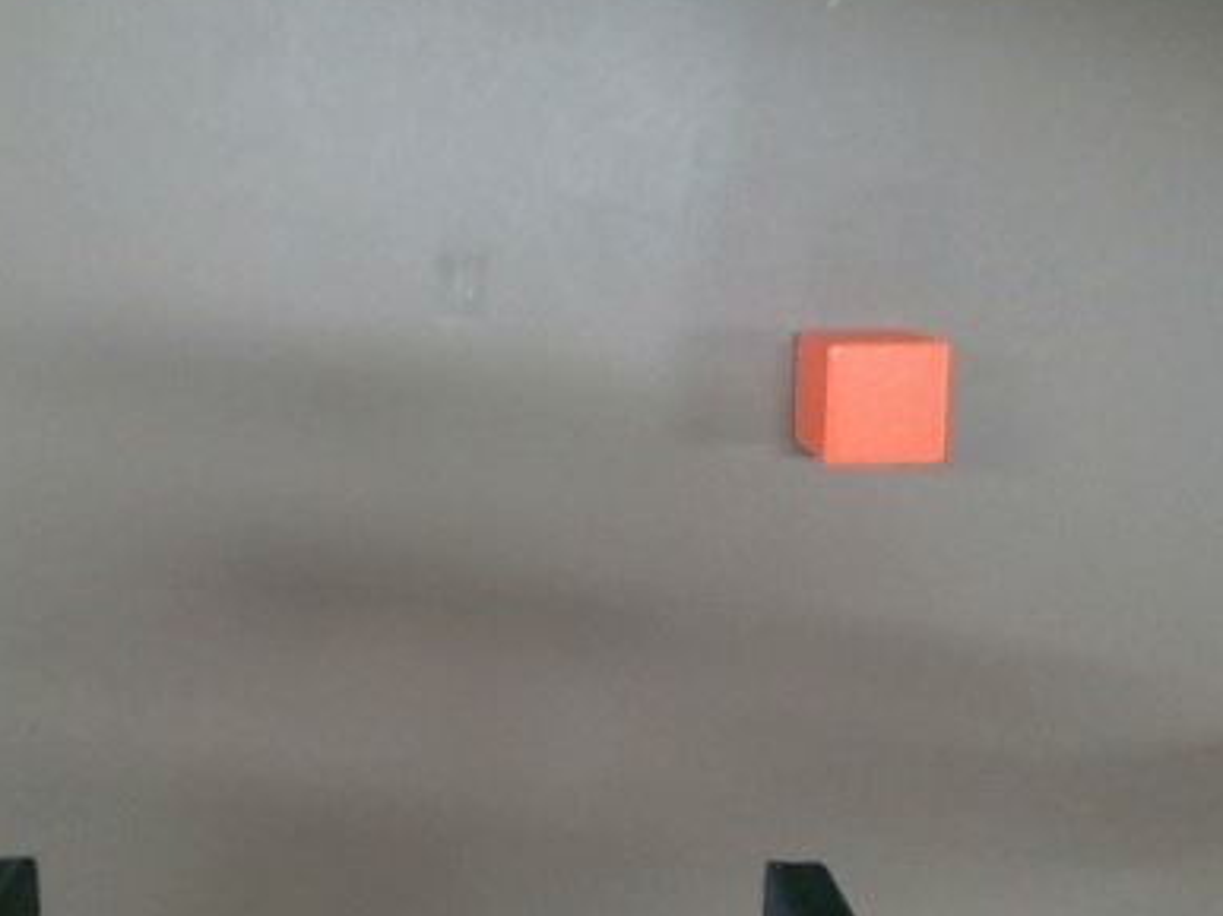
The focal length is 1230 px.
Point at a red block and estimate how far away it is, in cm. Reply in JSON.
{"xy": [869, 381], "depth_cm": 49.7}
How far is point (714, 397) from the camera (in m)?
0.545
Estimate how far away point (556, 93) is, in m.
0.520
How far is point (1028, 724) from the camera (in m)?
0.575
